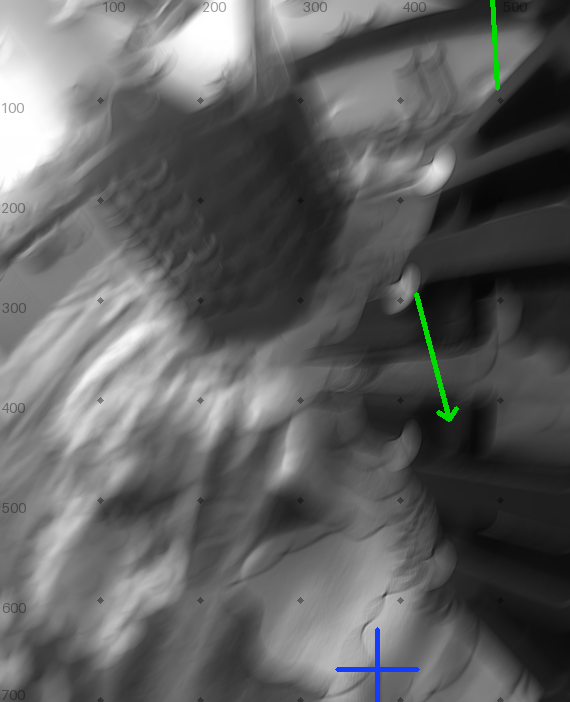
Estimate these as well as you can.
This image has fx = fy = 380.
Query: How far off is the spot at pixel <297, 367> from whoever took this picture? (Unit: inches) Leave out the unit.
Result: 5.9
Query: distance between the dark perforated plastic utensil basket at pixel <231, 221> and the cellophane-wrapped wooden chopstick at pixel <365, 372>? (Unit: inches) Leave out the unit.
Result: 3.2
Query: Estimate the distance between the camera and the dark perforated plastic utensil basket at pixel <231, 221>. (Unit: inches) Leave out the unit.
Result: 6.0
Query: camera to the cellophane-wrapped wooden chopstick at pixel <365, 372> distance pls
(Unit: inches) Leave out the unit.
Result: 5.5
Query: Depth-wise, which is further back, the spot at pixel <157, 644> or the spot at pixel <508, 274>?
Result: spot at pixel <157, 644>
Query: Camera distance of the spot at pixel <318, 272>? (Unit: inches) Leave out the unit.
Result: 8.0
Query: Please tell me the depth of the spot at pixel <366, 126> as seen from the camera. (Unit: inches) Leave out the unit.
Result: 18.1
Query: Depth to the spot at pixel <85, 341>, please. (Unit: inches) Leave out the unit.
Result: 11.6
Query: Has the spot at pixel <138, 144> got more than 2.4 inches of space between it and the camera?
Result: yes
